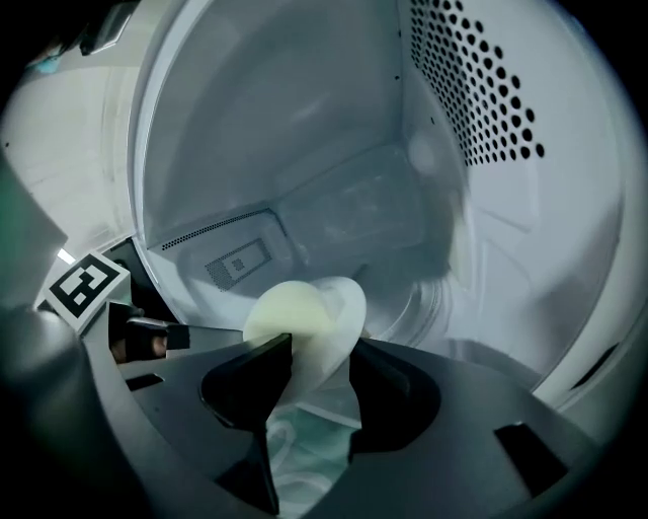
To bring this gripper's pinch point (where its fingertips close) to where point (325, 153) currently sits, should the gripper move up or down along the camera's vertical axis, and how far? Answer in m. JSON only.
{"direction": "up", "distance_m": 0.206}

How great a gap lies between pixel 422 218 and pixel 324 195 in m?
0.179

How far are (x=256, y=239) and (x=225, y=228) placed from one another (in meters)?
0.079

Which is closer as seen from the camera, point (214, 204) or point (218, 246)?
point (214, 204)

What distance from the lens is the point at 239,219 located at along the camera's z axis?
260 mm

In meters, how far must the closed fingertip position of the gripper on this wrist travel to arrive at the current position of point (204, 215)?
0.210

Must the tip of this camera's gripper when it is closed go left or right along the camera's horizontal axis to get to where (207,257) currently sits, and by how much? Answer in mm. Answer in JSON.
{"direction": "left", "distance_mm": 176}

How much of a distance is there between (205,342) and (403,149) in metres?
0.331

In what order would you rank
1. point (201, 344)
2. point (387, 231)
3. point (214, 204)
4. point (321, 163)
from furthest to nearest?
point (387, 231) → point (321, 163) → point (214, 204) → point (201, 344)

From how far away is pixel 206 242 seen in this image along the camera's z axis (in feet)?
0.678

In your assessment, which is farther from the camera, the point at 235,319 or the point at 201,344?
the point at 235,319

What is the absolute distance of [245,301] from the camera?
24.8 cm

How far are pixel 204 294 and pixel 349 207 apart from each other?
0.284 metres

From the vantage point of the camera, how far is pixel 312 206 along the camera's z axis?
0.300m

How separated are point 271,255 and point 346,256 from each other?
0.538 feet

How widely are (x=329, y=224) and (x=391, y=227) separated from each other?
11.9 centimetres

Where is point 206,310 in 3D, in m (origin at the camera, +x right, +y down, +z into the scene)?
(-0.171, 0.075, 0.189)

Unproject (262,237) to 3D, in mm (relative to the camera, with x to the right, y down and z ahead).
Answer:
(-129, -49, 321)

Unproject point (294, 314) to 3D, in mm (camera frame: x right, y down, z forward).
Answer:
(-20, 40, 108)

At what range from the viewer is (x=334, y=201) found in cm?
27.7

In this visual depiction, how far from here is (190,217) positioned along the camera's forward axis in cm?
16.1

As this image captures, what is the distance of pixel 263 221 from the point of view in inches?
12.40

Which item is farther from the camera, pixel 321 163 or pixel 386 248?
pixel 386 248

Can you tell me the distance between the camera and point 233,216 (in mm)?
243

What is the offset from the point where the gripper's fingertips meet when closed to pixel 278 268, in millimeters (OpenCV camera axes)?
(-88, -36, 226)

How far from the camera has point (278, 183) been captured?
0.242m

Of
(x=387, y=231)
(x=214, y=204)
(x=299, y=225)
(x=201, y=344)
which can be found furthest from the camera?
(x=299, y=225)
